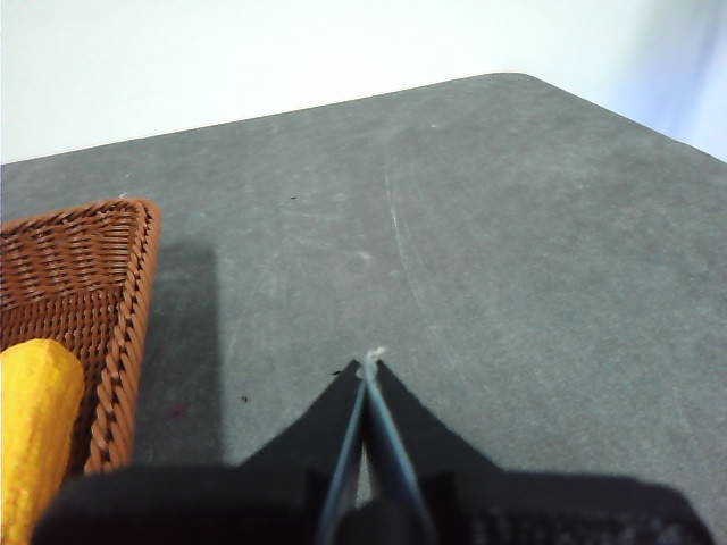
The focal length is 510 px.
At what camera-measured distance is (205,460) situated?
25.5 centimetres

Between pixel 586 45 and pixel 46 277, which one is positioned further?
pixel 586 45

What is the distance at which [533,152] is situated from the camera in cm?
51.4

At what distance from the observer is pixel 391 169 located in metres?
0.519

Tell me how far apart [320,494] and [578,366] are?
0.792 feet

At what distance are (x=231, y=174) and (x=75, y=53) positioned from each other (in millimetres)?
265

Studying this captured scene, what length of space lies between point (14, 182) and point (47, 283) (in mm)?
330

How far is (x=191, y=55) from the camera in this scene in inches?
25.50

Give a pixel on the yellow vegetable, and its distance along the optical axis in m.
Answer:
(34, 432), 0.222 m

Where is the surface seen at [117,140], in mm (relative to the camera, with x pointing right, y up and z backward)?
(-338, 174, -683)

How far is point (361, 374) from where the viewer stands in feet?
0.381

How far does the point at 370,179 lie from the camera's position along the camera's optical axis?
19.82 inches

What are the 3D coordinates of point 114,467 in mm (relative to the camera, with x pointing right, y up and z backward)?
(-95, -72, -189)

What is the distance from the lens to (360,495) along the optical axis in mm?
229

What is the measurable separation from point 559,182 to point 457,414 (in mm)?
275

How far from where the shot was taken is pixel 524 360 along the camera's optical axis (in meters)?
0.286

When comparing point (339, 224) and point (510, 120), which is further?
point (510, 120)

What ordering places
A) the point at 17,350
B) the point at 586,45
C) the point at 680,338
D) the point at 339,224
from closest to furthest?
the point at 17,350
the point at 680,338
the point at 339,224
the point at 586,45
